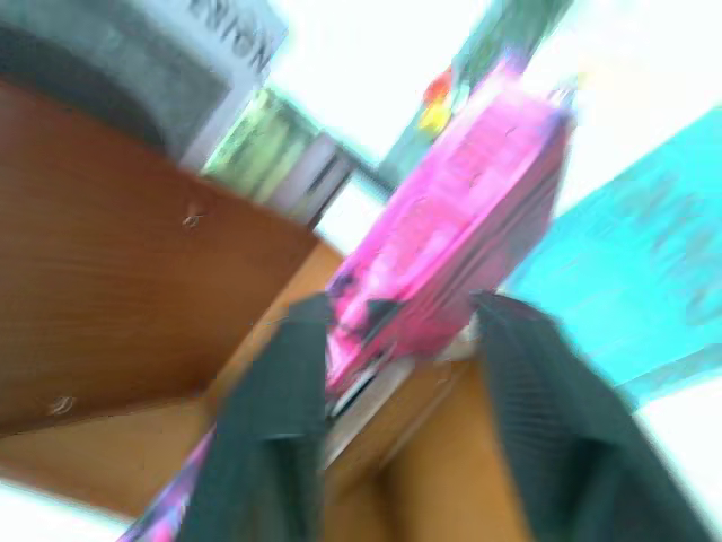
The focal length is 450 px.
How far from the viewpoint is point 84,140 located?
16.7 centimetres

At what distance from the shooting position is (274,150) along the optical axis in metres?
0.28

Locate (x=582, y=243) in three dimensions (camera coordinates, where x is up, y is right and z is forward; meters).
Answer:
(0.022, 0.169, 0.338)

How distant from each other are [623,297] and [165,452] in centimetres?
32.3

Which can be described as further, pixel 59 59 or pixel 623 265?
pixel 623 265

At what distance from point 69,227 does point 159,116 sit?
6.0 cm

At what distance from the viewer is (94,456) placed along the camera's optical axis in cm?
26.3

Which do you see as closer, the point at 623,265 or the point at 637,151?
the point at 623,265

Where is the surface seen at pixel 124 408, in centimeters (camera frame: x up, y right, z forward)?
(-9.1, -15.8, 29.5)

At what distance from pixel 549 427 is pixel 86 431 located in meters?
0.29

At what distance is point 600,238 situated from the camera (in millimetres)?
326

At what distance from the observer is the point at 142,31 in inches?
6.46

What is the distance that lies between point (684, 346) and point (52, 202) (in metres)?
0.31

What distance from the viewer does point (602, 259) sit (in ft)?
1.03

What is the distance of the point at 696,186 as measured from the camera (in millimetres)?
285

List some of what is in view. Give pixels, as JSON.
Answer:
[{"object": "book", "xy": [451, 237]}]

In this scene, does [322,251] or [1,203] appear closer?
[1,203]

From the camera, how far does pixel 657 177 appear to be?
0.31 m
